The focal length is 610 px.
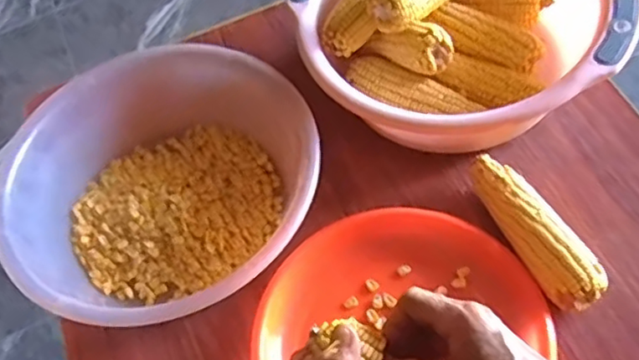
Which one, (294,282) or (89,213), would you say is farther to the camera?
(89,213)

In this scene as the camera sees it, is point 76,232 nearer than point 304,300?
No

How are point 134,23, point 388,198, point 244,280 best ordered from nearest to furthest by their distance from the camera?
point 244,280 → point 388,198 → point 134,23

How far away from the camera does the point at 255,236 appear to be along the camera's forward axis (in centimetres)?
57.9

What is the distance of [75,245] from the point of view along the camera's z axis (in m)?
0.59

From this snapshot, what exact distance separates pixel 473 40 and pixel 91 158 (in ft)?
1.32

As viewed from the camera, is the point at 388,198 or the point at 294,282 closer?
the point at 294,282

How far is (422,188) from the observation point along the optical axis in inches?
23.36

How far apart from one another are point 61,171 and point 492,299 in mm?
422

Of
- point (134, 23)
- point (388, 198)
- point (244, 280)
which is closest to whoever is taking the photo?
point (244, 280)

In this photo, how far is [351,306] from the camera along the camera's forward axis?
0.53 meters

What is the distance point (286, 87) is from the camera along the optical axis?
0.57 metres

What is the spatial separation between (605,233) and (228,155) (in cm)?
36.3

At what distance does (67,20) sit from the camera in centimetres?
149.5

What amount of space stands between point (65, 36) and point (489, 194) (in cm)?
123.6

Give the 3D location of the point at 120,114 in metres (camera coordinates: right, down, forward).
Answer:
(-0.204, -0.066, 0.636)

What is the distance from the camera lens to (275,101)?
0.58 m

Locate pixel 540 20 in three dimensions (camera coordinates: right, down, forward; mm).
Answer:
(232, -165, 648)

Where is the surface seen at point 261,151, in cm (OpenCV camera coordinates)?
(-5.8, -2.8, 62.9)

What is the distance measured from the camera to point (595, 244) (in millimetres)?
530

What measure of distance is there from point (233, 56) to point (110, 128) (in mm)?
153

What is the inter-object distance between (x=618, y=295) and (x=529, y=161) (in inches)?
5.93

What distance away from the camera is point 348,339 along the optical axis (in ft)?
1.23
